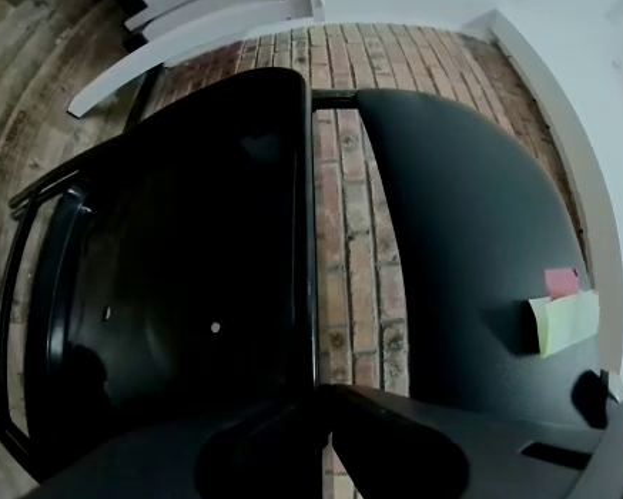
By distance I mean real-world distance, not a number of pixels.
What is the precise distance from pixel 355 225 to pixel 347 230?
0.064 ft

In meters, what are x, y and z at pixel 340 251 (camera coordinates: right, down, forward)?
(0.056, 0.004, 0.421)

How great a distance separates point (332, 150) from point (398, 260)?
280mm

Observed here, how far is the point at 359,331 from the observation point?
0.39m

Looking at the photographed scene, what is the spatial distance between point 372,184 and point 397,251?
5.93 inches

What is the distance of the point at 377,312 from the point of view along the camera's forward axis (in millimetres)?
388

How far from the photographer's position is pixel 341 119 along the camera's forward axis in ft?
1.59

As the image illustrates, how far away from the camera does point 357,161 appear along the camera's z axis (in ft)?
1.50

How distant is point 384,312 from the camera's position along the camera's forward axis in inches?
15.22

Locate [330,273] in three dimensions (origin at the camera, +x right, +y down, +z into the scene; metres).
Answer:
(0.036, 0.045, 0.415)

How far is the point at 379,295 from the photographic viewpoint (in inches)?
15.53

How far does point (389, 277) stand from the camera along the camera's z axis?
0.40 meters

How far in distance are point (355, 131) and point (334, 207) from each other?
19.9 cm

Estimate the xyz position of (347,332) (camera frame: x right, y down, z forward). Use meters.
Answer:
(0.068, 0.159, 0.387)

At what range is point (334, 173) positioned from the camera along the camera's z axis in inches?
18.01

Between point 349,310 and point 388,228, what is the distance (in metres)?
0.18

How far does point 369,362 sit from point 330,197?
1.129 ft

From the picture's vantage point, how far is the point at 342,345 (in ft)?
1.26
